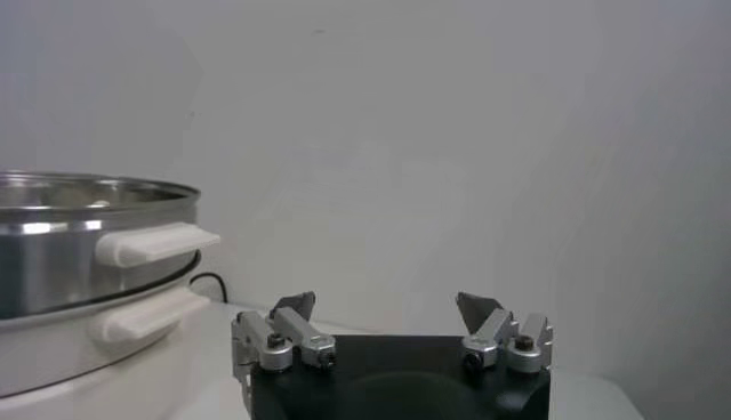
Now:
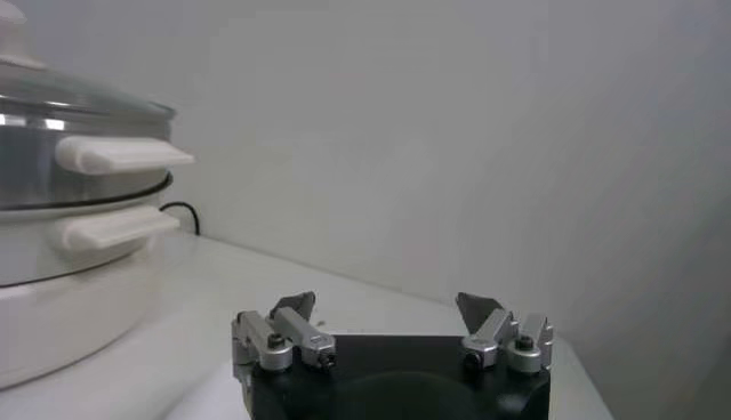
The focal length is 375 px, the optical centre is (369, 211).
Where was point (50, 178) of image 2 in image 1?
[90, 275]
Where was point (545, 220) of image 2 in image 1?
[573, 256]
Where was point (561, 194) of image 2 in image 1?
[585, 228]
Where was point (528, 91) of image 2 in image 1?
[536, 132]
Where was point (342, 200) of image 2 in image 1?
[364, 255]
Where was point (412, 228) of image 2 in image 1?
[438, 277]
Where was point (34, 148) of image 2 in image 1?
[76, 250]
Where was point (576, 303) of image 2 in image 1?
[620, 340]
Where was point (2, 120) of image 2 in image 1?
[48, 228]
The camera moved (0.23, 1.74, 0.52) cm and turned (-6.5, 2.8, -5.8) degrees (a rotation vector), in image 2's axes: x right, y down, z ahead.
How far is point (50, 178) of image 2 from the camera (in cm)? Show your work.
Match in image 1: (90, 275)
Lens distortion: small
Without the rotation = (90, 275) rotated by (6.5, -2.8, 5.8) degrees = (60, 203)
Parallax in y = 203 - 178 = 25 px
Pixels from centre = 203 - 211 = -8 px
Depth = (focal length × move down - pixels from centre × move ahead) / parallax = (375 × 1.74 - (-8) × 0.52) / 25 = (652.5 - (-4.16)) / 25 = 656.66 / 25 = 26.3 cm
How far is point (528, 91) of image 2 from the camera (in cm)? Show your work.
Match in image 1: (536, 132)
Lens distortion: small
Without the rotation = (536, 132) rotated by (6.5, -2.8, 5.8) degrees = (528, 105)
Parallax in y = 105 - 91 = 14 px
Pixels from centre = 105 - 211 = -106 px
Depth = (focal length × move down - pixels from centre × move ahead) / parallax = (375 × 1.74 - (-106) × 0.52) / 14 = (652.5 - (-55.12)) / 14 = 707.62 / 14 = 50.5 cm
